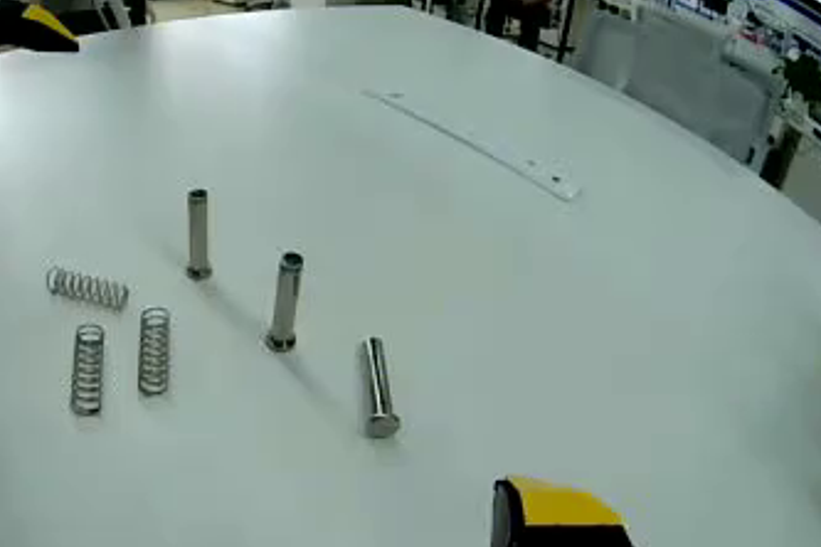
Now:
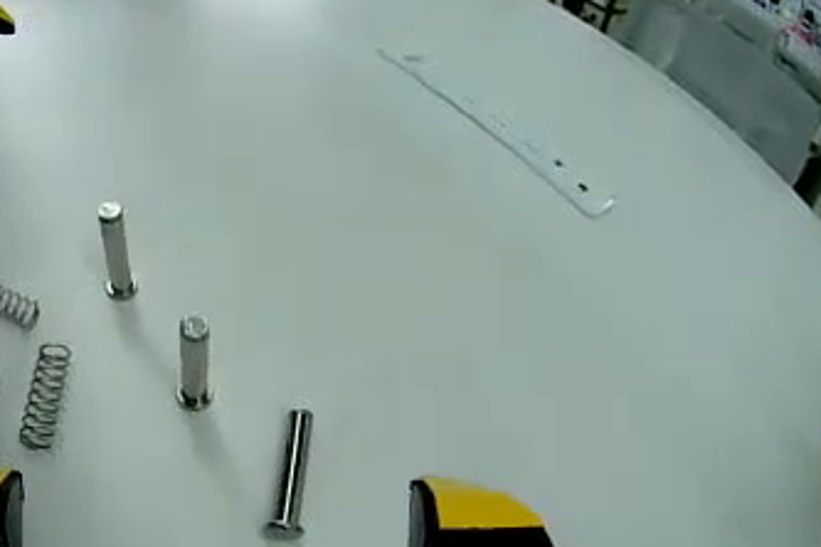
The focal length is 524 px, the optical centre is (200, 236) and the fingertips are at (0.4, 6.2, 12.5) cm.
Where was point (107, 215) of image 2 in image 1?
[196, 189]
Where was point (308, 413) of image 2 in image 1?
[379, 341]
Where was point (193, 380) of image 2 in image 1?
[283, 322]
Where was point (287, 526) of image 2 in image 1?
[386, 417]
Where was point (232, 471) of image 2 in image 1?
[324, 397]
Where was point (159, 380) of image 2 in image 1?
[246, 333]
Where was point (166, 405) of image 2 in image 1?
[256, 350]
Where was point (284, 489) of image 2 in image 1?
[374, 392]
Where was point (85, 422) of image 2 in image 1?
[187, 371]
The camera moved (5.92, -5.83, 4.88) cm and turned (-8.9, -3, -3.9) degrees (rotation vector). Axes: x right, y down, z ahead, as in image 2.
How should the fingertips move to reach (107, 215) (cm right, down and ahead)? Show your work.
In image 1: (196, 189)
Lens distortion: small
Without the rotation = (196, 189) rotated by (8.9, 3, 3.9) degrees = (230, 106)
Parallax in x = 230 - 107 = 123 px
Pixels from centre = 230 - 200 = 30 px
Depth = (focal length · move right - pixels from centre · move ahead) / parallax = (524 · 5.92 - 30 · 4.88) / 123 = (3102.08 - 146.4) / 123 = 2955.68 / 123 = 24.0 cm
Right of the camera = (x - centre x) · depth / focal length = (107 - 200) · 24.0 / 524 = -4.3 cm
Down from the camera = (y - centre y) · depth / focal length = (215 - 236) · 24.0 / 524 = -1.0 cm
From the fingertips = (right, down, depth) - fingertips = (-4.3, -1.0, 24.0) - (0.4, 6.2, 12.5) = (-4.7, -7.2, 11.5) cm
If I closed now, would that point be between the fingertips? no
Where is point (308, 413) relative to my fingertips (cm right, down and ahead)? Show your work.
In image 1: (379, 341)
Lens distortion: small
Without the rotation = (379, 341) rotated by (8.9, 3, 3.9) degrees = (401, 272)
Parallax in y = 272 - 413 = -141 px
Pixels from centre = 272 - 236 = 36 px
Depth = (focal length · move down - pixels from centre · move ahead) / parallax = (524 · (-5.83) - 36 · 4.88) / (-141) = (-3054.92 - 175.68) / (-141) = -3230.6 / (-141) = 22.9 cm
Right of the camera ≈ 5.0 cm
Down from the camera ≈ 8.2 cm
From the fingertips = (right, down, depth) - fingertips = (5.0, 8.2, 22.9) - (0.4, 6.2, 12.5) = (4.6, 2.0, 10.4) cm
If I closed now, would that point be between the fingertips? no
